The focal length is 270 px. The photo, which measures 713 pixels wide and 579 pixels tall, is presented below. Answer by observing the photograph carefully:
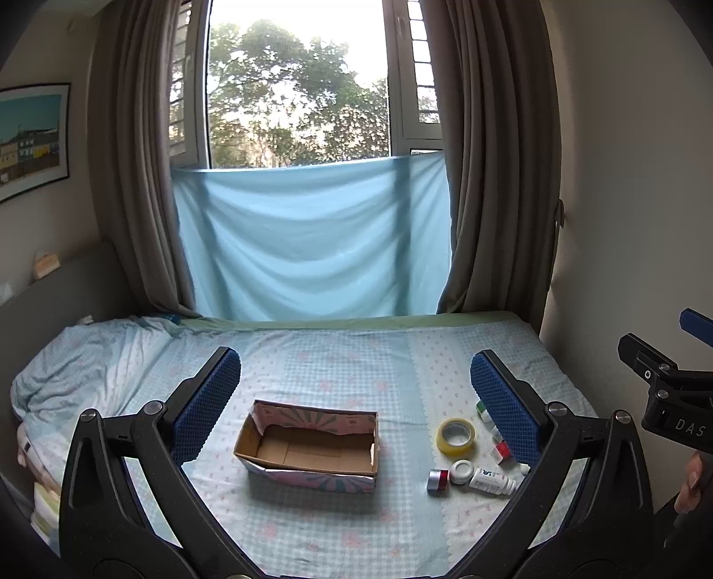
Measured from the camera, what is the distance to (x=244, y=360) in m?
0.87

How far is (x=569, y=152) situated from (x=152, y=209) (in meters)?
1.70

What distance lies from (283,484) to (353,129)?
1240 mm

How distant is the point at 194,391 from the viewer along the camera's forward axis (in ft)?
0.26

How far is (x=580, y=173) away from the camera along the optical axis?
0.70 metres

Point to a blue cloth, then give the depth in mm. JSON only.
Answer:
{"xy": [311, 241], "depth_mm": 1177}

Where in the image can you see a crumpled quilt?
(80, 361)

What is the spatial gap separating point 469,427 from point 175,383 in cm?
92.1

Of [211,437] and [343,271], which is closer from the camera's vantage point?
[211,437]

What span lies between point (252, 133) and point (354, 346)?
0.99 meters

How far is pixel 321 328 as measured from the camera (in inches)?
40.54

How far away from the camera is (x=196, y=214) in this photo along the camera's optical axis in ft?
3.71

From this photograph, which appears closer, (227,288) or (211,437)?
(211,437)

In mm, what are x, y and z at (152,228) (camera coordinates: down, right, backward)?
(-190, -858, -912)

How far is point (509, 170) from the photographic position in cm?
82.9

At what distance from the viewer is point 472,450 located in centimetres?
52.5

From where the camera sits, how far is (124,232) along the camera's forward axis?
90.9 centimetres

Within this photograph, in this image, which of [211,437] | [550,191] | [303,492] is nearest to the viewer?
[303,492]

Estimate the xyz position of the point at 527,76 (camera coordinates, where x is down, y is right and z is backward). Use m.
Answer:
(-0.736, 0.641, -0.671)
